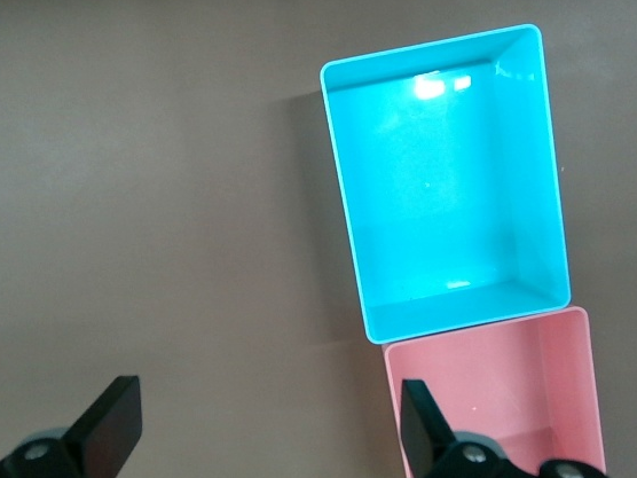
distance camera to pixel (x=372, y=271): 60.9 cm
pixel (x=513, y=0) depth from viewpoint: 56.4 cm
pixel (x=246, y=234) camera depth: 59.5 cm
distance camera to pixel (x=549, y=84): 58.2 cm
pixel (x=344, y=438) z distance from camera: 64.3 cm
